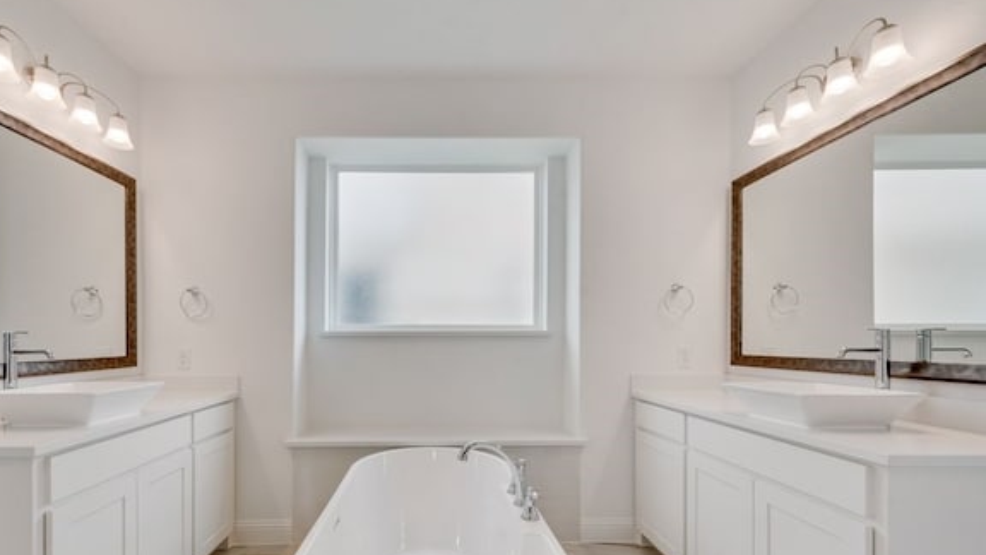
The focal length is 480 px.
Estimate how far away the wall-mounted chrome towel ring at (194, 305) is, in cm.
260.9
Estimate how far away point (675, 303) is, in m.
2.645
